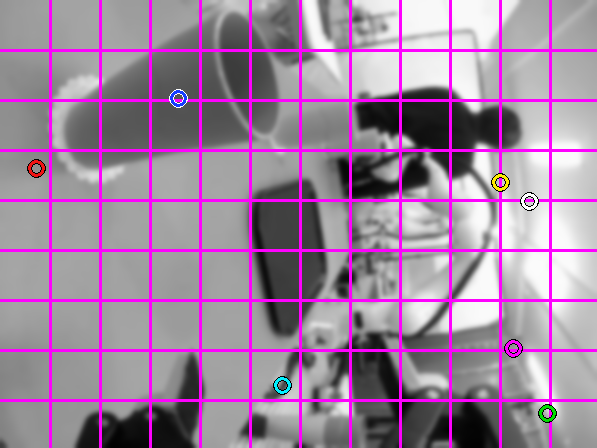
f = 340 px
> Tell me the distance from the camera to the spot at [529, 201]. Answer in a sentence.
The distance from the camera to the spot at [529, 201] is 3.08 metres.
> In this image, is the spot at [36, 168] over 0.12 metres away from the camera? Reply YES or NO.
YES
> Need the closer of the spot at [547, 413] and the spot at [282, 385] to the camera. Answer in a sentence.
Looking at the spot at [547, 413] and the spot at [282, 385], what sits nearer the lens is the spot at [282, 385].
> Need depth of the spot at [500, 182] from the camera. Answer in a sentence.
Relative to the camera, the spot at [500, 182] sits at a depth of 3.51 metres.
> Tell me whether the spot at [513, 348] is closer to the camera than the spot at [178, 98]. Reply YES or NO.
NO
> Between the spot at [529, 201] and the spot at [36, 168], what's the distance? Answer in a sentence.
From the spot at [529, 201] to the spot at [36, 168] it is 4.02 metres.
